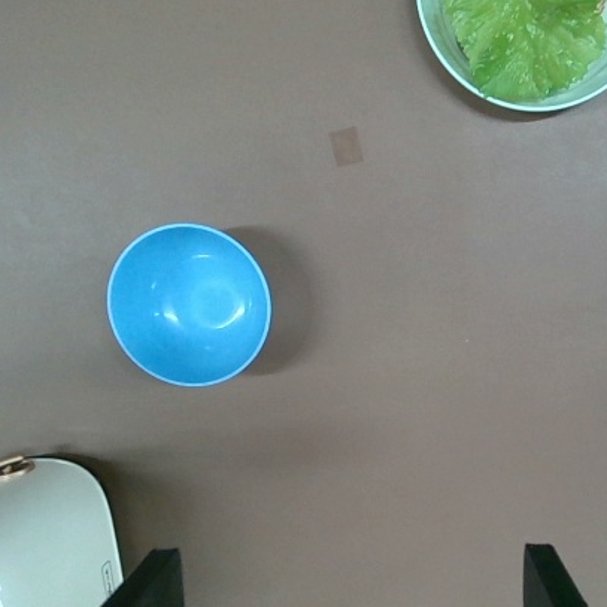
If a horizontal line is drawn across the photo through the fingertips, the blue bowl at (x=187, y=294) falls above it.
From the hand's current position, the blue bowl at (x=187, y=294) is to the left.
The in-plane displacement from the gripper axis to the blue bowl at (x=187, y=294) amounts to 17.3 centimetres left and 7.1 centimetres up.
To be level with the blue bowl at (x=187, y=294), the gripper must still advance 35.7 centimetres.
